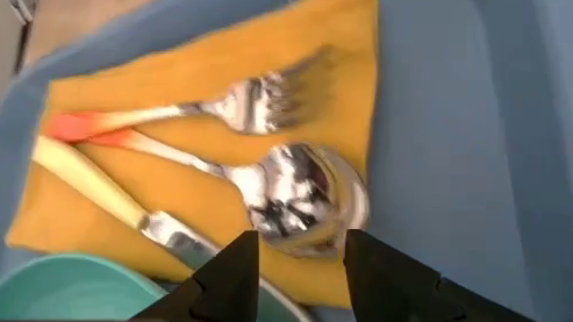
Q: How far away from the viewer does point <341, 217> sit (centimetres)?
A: 13.1cm.
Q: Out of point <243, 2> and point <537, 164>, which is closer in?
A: Point <537, 164>.
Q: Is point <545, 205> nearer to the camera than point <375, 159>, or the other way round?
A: Point <545, 205>.
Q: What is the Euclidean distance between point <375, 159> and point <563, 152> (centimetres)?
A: 5.6cm.
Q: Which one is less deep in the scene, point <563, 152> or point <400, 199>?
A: Point <563, 152>.
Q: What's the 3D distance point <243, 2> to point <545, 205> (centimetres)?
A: 15.1cm.
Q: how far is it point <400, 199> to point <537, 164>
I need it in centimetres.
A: 4.2cm.
